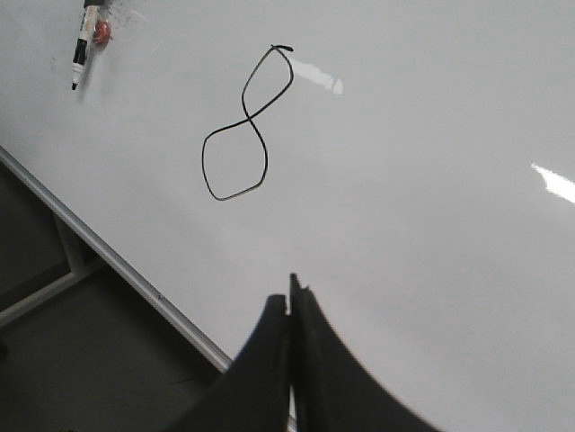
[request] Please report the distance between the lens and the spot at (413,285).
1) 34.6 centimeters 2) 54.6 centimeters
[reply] 1
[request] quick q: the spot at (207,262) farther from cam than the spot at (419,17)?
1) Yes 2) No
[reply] 1
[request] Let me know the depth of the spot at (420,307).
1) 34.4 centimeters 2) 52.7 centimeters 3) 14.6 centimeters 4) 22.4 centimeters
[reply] 1
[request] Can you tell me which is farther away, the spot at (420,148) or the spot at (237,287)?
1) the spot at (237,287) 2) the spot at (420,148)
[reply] 1
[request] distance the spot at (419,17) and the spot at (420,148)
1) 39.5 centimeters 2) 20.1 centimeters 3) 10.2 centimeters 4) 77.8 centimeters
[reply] 3
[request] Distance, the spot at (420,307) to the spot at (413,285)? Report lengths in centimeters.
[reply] 1.7 centimeters
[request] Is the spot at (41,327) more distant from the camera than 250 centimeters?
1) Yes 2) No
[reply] 2
